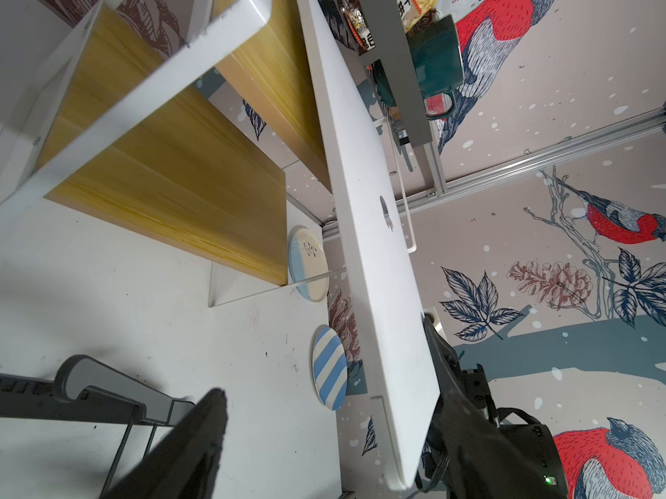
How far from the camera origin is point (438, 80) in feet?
1.240

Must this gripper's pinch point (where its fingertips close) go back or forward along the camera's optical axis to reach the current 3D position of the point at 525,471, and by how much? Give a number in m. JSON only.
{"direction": "back", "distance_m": 0.033}

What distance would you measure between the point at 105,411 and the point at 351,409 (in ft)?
2.142

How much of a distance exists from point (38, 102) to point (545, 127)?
0.970 meters

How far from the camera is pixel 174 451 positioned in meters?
0.068

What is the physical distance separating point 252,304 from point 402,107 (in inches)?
17.56

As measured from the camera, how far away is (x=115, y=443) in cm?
33.1

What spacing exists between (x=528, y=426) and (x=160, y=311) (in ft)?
1.592

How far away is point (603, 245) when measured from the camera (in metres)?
0.658

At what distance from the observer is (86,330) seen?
1.089 feet

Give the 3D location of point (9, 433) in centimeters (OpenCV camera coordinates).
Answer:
(-29.5, 15.7, 26.4)

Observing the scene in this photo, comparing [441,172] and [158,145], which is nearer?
[158,145]

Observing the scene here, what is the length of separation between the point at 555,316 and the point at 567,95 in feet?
1.574

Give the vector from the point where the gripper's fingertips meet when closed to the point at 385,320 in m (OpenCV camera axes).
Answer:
(0.025, -0.015, 0.044)

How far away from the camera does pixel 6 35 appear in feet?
1.074

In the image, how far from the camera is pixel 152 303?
406mm

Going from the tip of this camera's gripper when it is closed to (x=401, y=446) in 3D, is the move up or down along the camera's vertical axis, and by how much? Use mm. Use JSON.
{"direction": "down", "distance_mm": 24}

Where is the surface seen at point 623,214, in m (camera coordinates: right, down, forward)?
(0.696, -0.079, 0.655)

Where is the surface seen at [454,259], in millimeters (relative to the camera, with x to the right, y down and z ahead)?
(356, 26, 815)

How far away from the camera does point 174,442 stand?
0.071 meters

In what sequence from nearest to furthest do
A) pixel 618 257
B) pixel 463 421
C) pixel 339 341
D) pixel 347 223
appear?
pixel 463 421, pixel 347 223, pixel 618 257, pixel 339 341

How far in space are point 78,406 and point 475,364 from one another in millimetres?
765

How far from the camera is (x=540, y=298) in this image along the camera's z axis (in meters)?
0.688

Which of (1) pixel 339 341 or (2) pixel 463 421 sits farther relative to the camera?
(1) pixel 339 341

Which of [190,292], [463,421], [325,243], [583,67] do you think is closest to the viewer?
[463,421]

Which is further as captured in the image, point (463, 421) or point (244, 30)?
point (244, 30)

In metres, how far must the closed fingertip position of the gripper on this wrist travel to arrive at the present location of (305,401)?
0.645
